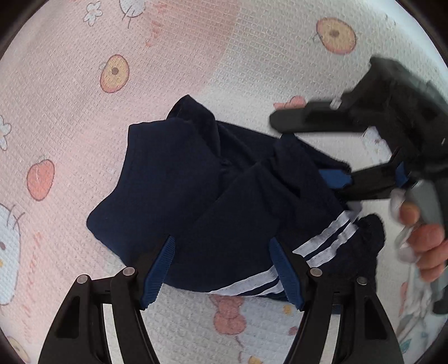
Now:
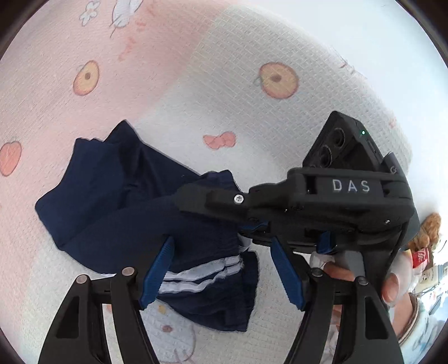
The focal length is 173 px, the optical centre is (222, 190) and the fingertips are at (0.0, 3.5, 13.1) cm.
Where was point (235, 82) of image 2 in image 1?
[293, 42]
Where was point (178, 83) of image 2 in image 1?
[227, 54]
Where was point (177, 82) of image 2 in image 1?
[225, 53]
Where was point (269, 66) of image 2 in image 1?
[324, 22]
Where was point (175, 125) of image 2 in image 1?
[238, 97]
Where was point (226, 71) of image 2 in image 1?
[280, 32]
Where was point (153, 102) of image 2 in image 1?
[204, 79]
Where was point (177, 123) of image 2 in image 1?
[240, 95]
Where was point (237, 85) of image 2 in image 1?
[295, 45]
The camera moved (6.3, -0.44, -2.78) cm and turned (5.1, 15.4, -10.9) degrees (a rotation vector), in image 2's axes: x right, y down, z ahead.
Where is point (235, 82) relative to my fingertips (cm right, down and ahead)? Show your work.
In image 1: (293, 42)
Lens distortion: too large to triangulate
Estimated depth ≈ 21.4 cm
Right of the camera ≈ 1.9 cm
Down from the camera ≈ -15.6 cm
From the fingertips = (right, down, depth) − fingertips = (1.9, -15.6, 21.4) − (0.0, 3.5, 13.1) = (1.9, -19.1, 8.3) cm
Would the fingertips close on that exact spot? no
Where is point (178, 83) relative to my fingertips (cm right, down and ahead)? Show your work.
In image 1: (227, 54)
Lens distortion: too large to triangulate
Estimated depth ≈ 24.4 cm
Right of the camera ≈ -7.5 cm
Down from the camera ≈ -18.0 cm
From the fingertips = (right, down, depth) − fingertips = (-7.5, -18.0, 24.4) − (0.0, 3.5, 13.1) = (-7.5, -21.5, 11.3) cm
Would the fingertips close on that exact spot? no
